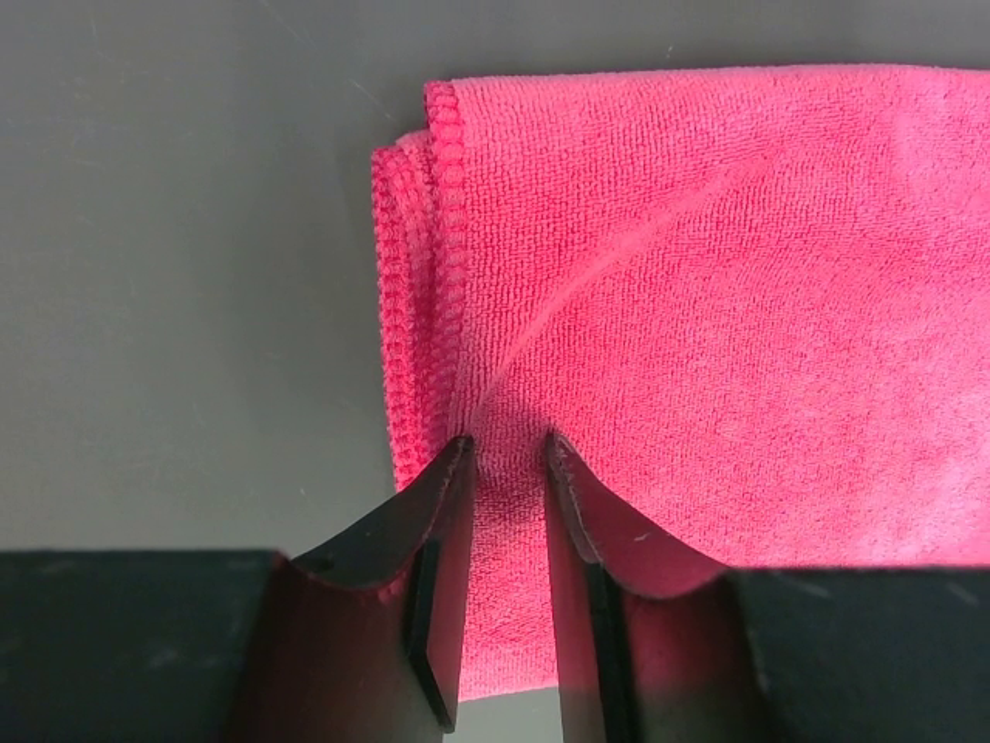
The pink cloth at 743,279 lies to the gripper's right.
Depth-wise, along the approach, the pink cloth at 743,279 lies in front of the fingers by 2.7 centimeters.
